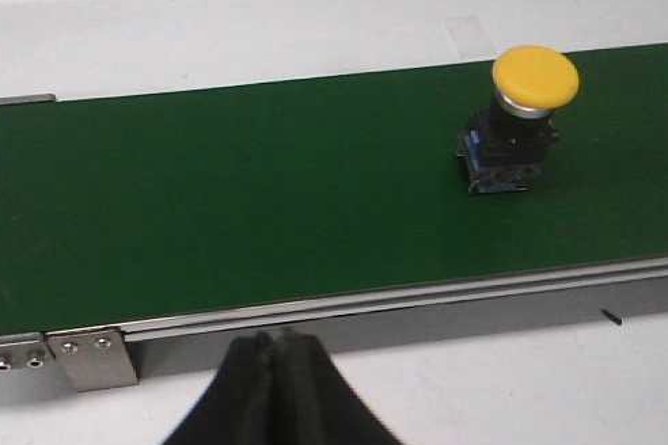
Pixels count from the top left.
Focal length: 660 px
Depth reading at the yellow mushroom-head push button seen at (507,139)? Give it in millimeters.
around 324 millimeters
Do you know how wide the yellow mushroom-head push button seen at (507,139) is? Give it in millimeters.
around 37 millimeters
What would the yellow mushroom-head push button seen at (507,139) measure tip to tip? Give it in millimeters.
around 80 millimeters
